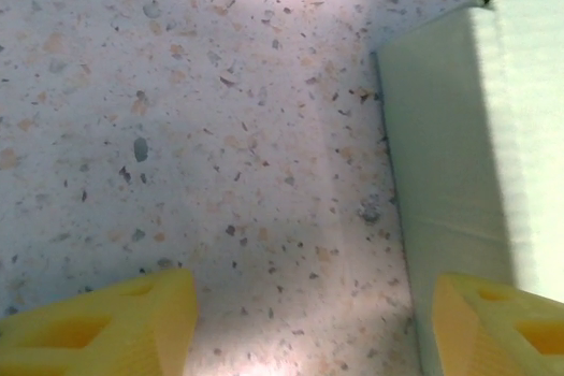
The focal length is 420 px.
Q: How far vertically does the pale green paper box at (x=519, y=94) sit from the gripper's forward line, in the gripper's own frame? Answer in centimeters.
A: up 4.2
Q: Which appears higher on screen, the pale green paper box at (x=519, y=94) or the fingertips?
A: the pale green paper box at (x=519, y=94)
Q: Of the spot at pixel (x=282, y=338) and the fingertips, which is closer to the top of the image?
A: the fingertips
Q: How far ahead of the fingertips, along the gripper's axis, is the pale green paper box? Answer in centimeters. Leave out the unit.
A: 1.3
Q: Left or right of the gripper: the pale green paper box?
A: right
